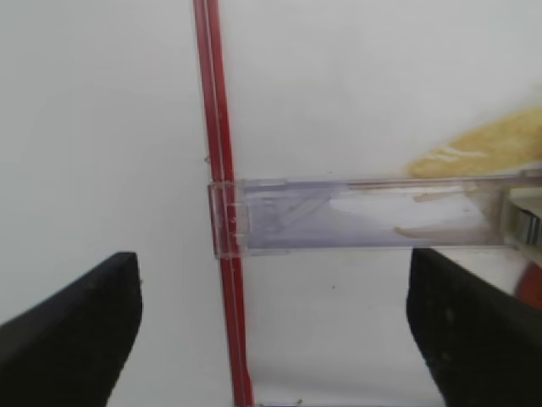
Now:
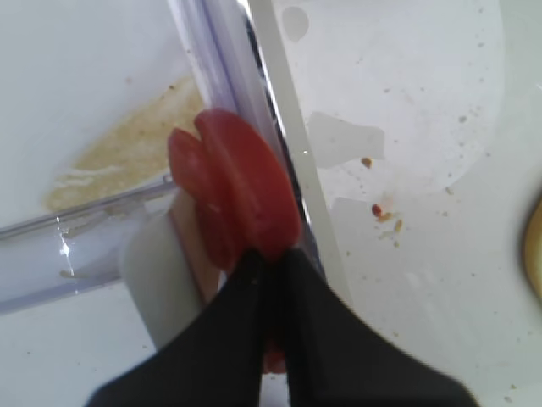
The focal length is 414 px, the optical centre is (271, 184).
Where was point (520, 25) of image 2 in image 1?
out of view
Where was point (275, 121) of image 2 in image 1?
out of view
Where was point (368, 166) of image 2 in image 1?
out of view
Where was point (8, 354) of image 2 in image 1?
[310, 284]
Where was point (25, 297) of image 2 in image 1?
[351, 240]
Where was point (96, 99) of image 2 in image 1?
[496, 95]
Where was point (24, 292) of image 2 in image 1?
[353, 237]
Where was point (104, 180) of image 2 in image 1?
[467, 161]
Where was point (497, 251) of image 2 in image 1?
out of view
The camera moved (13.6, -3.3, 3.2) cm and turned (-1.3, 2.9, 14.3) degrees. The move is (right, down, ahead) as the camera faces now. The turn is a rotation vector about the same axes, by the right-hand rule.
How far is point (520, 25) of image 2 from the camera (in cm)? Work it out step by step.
Same point in image 1: out of view, so can't triangulate
Depth ≈ 14.3 cm
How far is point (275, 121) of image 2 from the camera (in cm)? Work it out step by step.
Same point in image 1: out of view, so can't triangulate
Depth ≈ 15.0 cm
